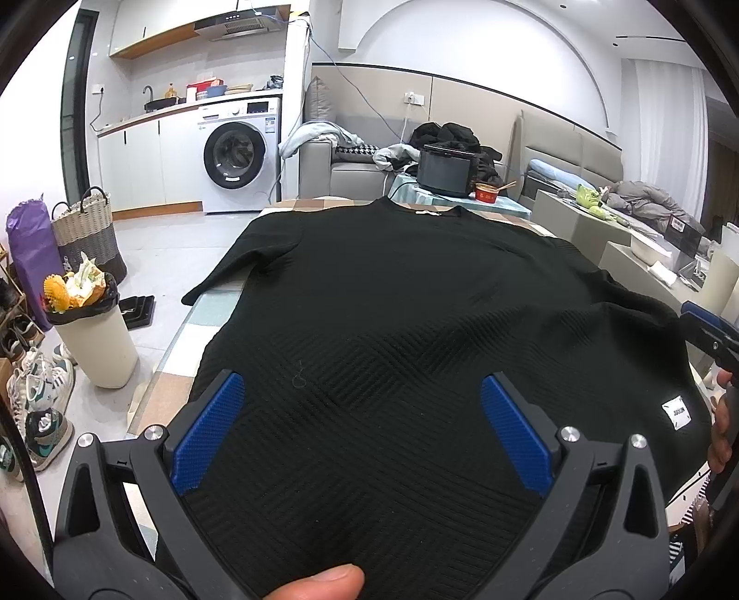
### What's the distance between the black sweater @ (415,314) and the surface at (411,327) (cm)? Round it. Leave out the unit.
5

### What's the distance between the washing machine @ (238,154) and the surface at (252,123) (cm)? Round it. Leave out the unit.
31

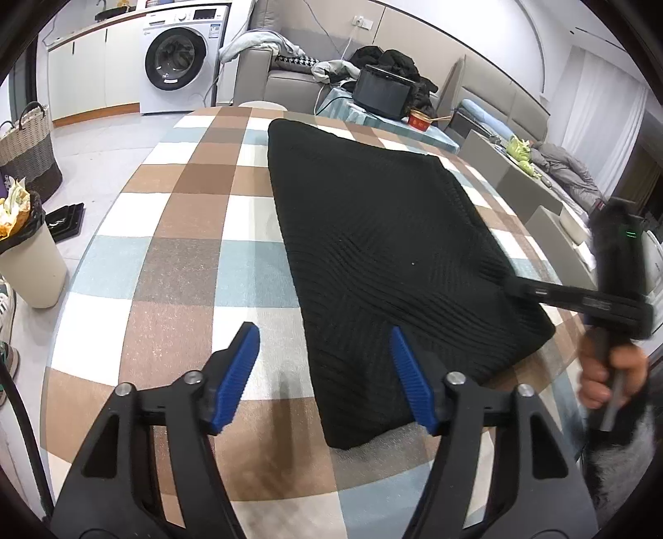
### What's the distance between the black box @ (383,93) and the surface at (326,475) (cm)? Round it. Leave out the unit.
130

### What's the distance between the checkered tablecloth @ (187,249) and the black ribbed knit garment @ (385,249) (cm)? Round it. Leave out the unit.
18

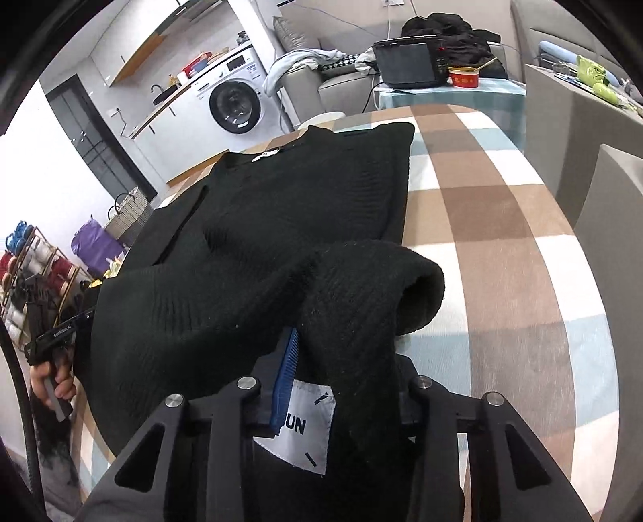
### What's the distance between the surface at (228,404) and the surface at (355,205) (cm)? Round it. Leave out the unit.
18

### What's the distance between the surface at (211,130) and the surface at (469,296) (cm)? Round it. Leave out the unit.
275

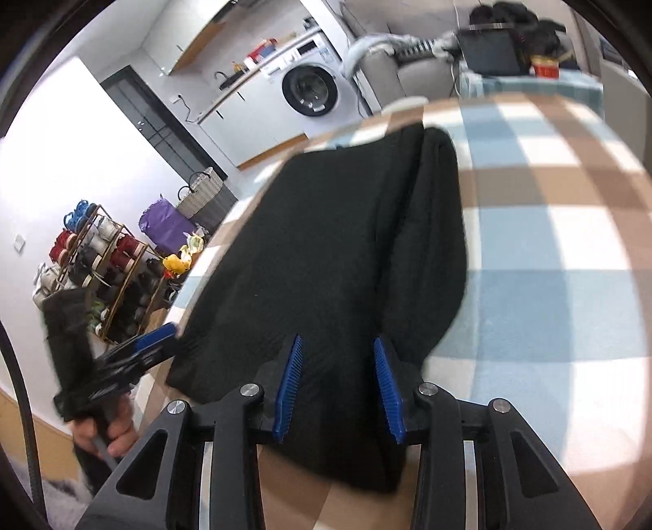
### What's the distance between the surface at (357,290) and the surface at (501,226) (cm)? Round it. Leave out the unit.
13

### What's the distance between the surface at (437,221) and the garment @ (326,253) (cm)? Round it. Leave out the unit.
8

